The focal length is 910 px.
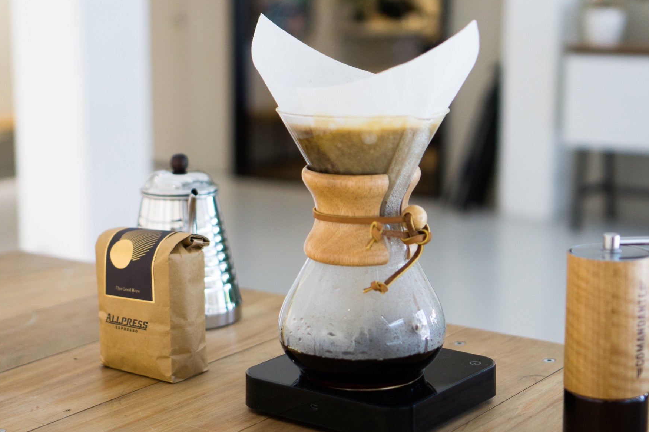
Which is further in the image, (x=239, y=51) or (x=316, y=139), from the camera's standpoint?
(x=239, y=51)

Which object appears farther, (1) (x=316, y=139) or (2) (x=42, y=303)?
(2) (x=42, y=303)

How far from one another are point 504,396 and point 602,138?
13.5 ft

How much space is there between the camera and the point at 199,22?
269 inches

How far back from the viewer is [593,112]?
15.9ft

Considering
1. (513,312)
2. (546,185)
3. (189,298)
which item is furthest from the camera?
(546,185)

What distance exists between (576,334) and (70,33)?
8.52ft

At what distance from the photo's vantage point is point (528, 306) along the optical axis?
141 inches

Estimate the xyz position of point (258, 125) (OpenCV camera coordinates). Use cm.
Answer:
(-50, -69, 692)

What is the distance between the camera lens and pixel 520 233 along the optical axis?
16.2 ft

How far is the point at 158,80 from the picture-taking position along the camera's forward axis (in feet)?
23.2

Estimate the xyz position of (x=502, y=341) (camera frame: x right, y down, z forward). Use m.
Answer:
(0.23, 0.16, 1.18)

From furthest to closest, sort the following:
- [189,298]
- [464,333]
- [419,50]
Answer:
[419,50]
[464,333]
[189,298]

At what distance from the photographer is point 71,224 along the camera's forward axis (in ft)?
10.3

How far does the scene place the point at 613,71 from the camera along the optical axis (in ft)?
15.6

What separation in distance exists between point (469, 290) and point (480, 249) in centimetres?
77

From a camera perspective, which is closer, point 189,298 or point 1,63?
point 189,298

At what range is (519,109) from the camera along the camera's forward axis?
17.3 feet

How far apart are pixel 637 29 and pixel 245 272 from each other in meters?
2.77

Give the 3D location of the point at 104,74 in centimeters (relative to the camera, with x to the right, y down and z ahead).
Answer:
(-75, -48, 313)

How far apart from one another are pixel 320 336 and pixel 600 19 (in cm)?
447

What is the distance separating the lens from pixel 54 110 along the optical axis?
3.15 metres

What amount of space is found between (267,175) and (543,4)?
2477mm
